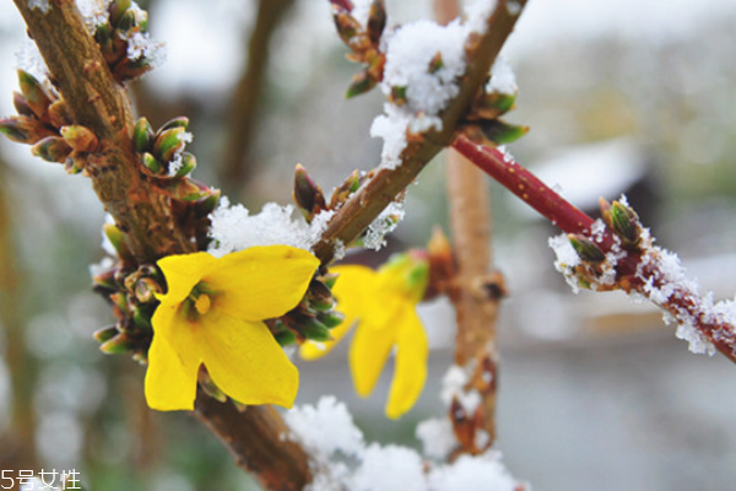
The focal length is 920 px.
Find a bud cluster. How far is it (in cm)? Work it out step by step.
Pixel: (126, 301)
Endpoints: (115, 226), (134, 357)
Apparent span = sqrt((134 - 115)^2 + (357 - 226)^2) = 132 px
Real span ≈ 1.8 cm
Distance from the camera = focal length * real span / apparent span = 920 * 1.8 / 132 = 12.5 cm
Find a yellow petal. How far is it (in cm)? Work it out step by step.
Pixel: (261, 281)
Endpoints: (214, 290), (318, 265)
Apparent span = sqrt((318 - 214)^2 + (290 - 265)^2) = 107 px
Real span ≈ 1.4 cm
Distance from the camera = focal length * real span / apparent span = 920 * 1.4 / 107 = 12.0 cm
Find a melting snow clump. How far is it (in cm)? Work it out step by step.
Pixel: (261, 228)
Endpoints: (210, 228), (325, 226)
Apparent span = sqrt((325 - 210)^2 + (228 - 226)^2) = 115 px
Real span ≈ 1.6 cm
Distance from the camera = focal length * real span / apparent span = 920 * 1.6 / 115 = 12.8 cm
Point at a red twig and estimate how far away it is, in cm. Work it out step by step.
Pixel: (525, 185)
Endpoints: (456, 138), (589, 231)
Apparent span = sqrt((589 - 456)^2 + (231 - 138)^2) = 162 px
Real span ≈ 2.0 cm
Distance from the camera = focal length * real span / apparent span = 920 * 2.0 / 162 = 11.4 cm
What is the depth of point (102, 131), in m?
0.114
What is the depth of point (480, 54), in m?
0.100
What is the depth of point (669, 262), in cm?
11.5
